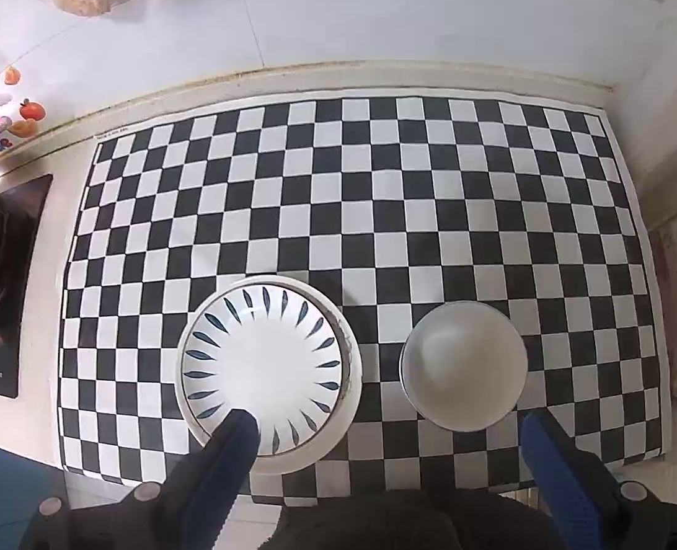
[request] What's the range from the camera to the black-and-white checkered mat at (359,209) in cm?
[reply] Approximately 46.1 centimetres.
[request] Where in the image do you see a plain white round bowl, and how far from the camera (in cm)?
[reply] (462,364), 32.2 centimetres
